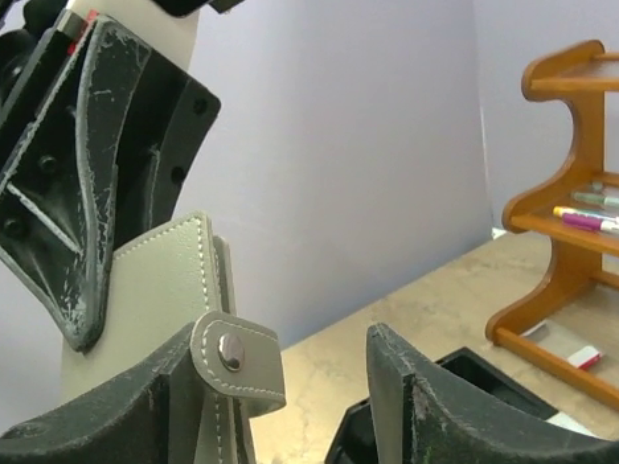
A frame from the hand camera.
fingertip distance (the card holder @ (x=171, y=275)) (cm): 4.4
